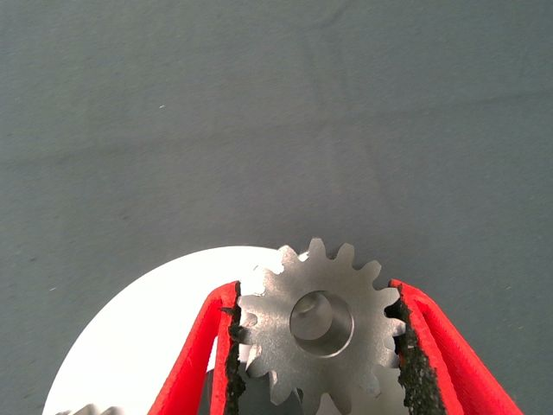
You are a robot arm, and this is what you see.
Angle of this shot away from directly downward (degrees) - 14 deg
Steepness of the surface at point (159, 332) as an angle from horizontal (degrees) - 1 deg
